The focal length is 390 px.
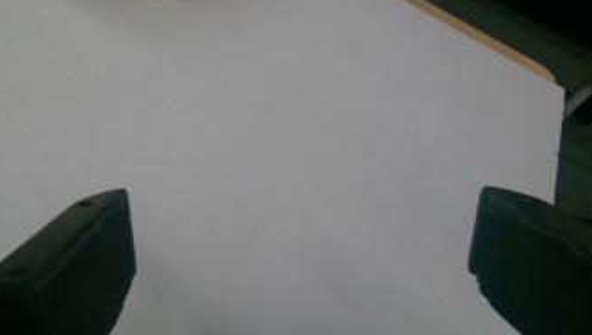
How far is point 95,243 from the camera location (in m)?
0.072

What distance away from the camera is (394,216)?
0.204 metres

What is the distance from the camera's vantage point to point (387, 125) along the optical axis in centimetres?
25.6

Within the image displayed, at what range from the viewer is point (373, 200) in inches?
8.11

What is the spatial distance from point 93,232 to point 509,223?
8.4cm

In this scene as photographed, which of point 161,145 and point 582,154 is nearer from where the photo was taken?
point 161,145

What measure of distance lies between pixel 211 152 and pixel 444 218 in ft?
0.430

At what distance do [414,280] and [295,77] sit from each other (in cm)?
14.5

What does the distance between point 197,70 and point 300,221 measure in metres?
0.112

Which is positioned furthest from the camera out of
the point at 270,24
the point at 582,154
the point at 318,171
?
the point at 582,154

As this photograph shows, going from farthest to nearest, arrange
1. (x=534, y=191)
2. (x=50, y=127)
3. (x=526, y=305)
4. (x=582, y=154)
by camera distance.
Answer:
(x=582, y=154), (x=534, y=191), (x=50, y=127), (x=526, y=305)

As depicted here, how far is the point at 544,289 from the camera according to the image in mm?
73

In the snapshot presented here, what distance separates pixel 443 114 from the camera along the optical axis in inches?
11.37

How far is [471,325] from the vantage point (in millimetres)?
177

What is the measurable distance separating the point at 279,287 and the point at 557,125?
1.010 ft

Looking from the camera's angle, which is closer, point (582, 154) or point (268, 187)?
point (268, 187)

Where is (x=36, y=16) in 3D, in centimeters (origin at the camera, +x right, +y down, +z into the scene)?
(-14.5, -8.4, 20.7)

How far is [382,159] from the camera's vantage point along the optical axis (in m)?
0.231

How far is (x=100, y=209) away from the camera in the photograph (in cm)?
7.9

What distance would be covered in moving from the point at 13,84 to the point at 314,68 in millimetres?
177

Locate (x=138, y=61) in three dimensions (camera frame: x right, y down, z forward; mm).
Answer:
(-89, -60, 213)

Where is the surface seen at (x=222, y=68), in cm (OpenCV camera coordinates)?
(-4.5, -6.0, 23.4)

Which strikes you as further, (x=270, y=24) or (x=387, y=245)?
(x=270, y=24)
